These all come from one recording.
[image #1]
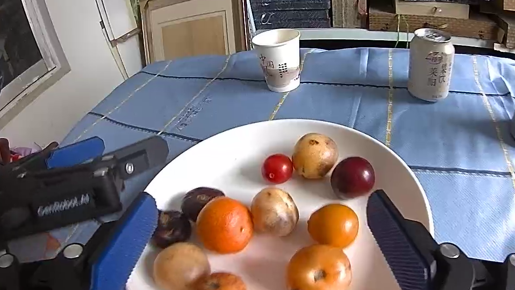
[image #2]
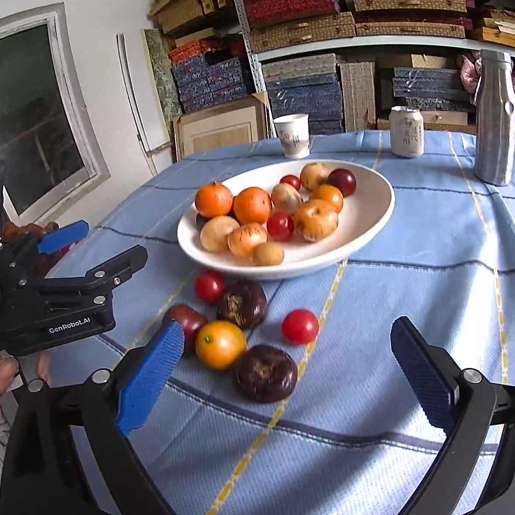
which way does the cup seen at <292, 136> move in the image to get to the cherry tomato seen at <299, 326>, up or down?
Down
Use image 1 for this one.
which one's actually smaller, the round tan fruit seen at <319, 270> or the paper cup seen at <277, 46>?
The round tan fruit
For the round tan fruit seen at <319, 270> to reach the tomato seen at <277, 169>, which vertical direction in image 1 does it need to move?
Up
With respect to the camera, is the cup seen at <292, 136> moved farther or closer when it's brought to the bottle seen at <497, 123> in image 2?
Closer
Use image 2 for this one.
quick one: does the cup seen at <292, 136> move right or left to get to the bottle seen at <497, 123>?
Right
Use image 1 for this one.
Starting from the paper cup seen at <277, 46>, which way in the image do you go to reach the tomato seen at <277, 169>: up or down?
Down
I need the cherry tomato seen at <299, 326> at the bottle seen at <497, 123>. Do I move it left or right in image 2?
Right
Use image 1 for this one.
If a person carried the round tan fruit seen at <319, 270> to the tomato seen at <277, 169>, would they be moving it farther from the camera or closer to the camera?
Farther
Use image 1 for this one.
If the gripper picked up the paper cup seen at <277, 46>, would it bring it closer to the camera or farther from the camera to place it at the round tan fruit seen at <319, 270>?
Closer
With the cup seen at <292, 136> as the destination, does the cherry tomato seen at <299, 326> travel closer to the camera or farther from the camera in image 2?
Farther
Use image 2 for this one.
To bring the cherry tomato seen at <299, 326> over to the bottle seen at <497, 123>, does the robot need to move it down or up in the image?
Up
